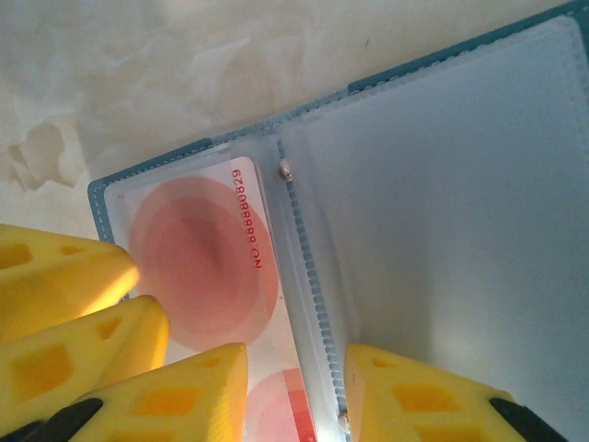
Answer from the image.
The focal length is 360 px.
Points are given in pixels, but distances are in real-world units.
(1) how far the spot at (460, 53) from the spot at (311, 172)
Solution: 1.7 inches
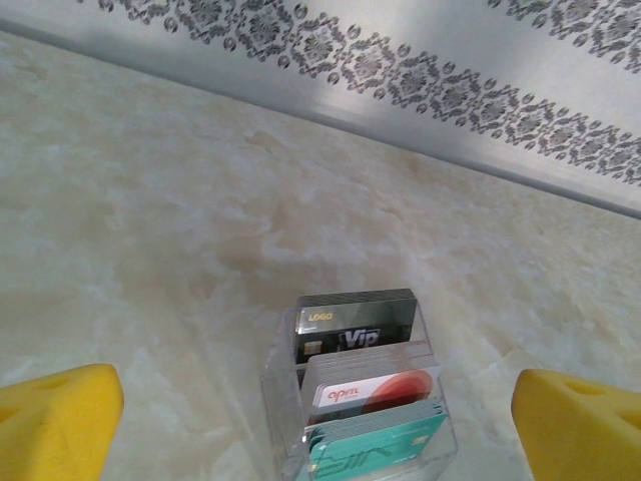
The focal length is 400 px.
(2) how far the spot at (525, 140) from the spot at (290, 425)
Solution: 19.6 inches
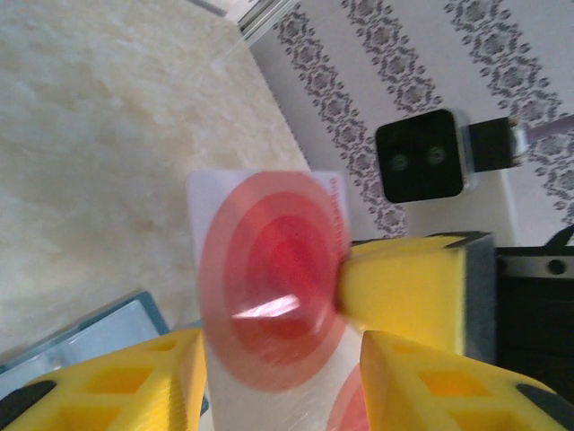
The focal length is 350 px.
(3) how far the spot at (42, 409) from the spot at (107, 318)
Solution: 8.2 inches
